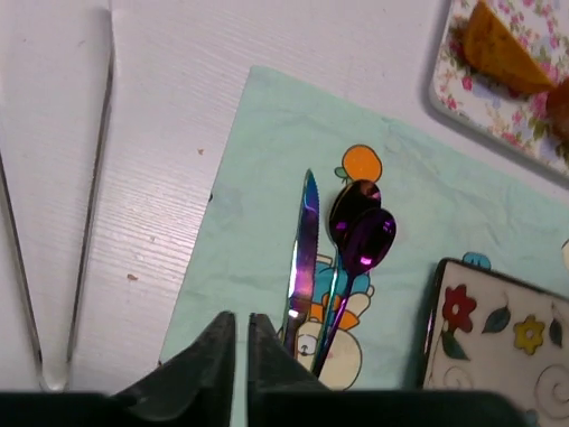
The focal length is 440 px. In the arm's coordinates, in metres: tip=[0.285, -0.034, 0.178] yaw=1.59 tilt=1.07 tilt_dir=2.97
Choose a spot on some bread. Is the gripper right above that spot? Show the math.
Bread: at (494, 53)
Spot straight below the gripper: (173, 331)
Gap right in the picture ≈ 0.257 m
Gap up in the picture ≈ 0.235 m
Picture right, in the arm's axes = (cos(yaw), sin(yaw)) = (cos(1.59), sin(1.59)) = (-0.019, 1.000)
Picture up, in the arm's axes = (-sin(yaw), cos(yaw)) = (-1.000, -0.019)
Move = gap right × picture right + gap up × picture up = 0.257 × (-0.019, 1.000) + 0.235 × (-1.000, -0.019) = (-0.240, 0.253) m
New position = tip + move = (0.285, -0.034) + (-0.240, 0.253) = (0.045, 0.219) m
Length of the move = √((-0.240)² + 0.253²) = 0.349 m
Lined up (within 0.02 m)? 0.349 ≥ 0.02, so no
